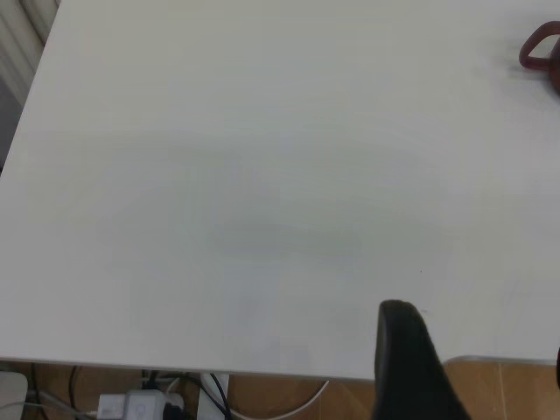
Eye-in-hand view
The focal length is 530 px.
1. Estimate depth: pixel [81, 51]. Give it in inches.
The depth is 23.6 inches.
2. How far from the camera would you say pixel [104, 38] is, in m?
Roughly 0.607 metres.
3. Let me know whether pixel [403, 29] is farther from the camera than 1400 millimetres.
Nope.
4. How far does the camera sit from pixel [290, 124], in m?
0.556 metres, roughly.
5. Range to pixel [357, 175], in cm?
It's roughly 52.9 centimetres from the lens.
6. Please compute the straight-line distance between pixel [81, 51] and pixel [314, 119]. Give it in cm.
Looks like 27.2 centimetres.
